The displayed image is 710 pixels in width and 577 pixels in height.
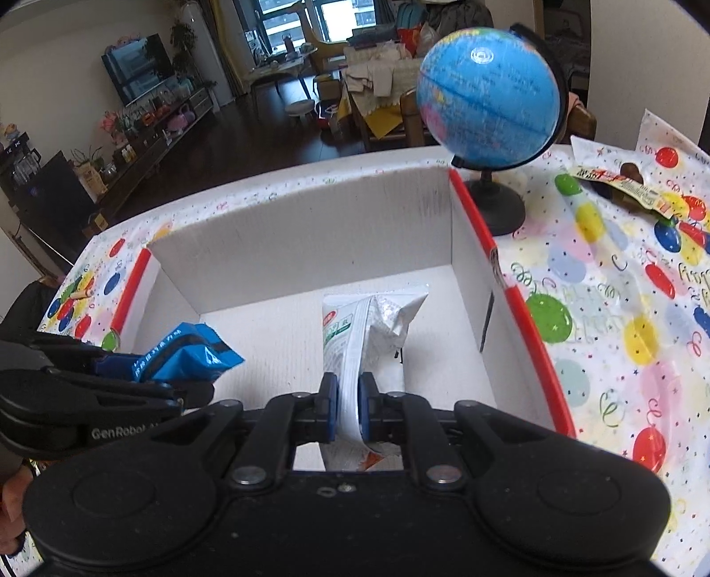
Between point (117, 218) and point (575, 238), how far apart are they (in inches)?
111.92

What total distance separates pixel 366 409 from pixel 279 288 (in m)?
0.236

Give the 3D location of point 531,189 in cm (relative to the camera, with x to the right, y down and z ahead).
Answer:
(22.4, -13.8, 34.5)

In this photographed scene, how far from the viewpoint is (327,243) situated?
11.19 inches

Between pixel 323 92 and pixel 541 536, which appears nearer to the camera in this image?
pixel 541 536

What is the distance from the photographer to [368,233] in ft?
0.915

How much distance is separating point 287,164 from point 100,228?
1449mm

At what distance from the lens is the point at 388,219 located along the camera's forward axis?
0.881 ft

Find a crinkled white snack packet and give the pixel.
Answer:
(368, 329)

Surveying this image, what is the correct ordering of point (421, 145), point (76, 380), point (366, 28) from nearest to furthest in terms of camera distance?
point (76, 380)
point (421, 145)
point (366, 28)

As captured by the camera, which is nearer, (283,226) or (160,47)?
(283,226)

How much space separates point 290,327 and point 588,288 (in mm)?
289

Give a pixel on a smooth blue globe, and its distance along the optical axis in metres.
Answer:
(488, 93), 0.198 metres

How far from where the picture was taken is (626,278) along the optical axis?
0.233 meters

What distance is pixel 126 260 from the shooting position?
468 mm

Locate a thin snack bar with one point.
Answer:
(622, 186)

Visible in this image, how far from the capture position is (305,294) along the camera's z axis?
12.84 inches

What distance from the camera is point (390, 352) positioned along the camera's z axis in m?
0.146

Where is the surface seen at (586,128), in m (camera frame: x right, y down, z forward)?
(0.497, -0.363, 0.484)

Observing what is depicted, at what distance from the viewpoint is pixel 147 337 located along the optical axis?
9.62 inches
